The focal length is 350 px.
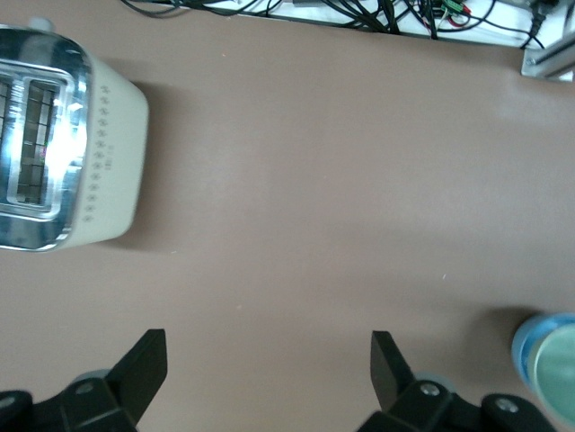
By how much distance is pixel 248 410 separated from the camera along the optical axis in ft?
1.916

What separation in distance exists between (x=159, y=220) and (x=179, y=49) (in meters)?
0.280

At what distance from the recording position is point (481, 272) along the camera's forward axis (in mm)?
571

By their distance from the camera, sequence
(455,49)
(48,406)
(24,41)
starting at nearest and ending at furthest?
(48,406)
(24,41)
(455,49)

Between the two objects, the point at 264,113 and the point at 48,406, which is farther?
the point at 264,113

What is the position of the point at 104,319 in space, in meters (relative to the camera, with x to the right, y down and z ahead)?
(-0.311, 0.167, 0.579)

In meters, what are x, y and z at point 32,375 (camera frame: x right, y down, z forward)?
(-0.435, 0.263, 0.584)

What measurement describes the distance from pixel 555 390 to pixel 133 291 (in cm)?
65.4

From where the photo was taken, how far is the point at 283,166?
566 millimetres

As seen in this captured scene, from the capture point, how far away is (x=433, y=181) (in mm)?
565

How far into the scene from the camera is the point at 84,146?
1.312ft

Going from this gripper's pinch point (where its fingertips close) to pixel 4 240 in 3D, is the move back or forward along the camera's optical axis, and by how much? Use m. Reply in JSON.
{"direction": "forward", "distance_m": 0.238}

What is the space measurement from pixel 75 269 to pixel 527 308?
29.68 inches

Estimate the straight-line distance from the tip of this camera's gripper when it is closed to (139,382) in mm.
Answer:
60

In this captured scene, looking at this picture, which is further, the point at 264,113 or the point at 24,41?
the point at 264,113

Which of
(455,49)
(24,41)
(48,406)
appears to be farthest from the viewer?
(455,49)

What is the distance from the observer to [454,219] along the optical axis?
56.7 cm

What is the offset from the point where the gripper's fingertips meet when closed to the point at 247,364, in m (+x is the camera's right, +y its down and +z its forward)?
(-0.061, 0.178, 0.416)

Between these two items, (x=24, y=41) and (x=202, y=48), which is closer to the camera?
(x=24, y=41)

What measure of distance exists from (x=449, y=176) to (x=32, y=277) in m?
0.710

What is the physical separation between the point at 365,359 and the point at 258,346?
180mm

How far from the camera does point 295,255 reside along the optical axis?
57.1 cm

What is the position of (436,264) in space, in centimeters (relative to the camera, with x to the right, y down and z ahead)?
(24.0, 7.3, 57.1)

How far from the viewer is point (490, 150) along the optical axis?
56.2 cm

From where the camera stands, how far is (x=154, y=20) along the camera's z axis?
0.556 m

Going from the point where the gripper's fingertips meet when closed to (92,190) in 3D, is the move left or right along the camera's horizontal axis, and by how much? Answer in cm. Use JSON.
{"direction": "left", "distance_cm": 23.4}

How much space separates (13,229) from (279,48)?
17.58 inches
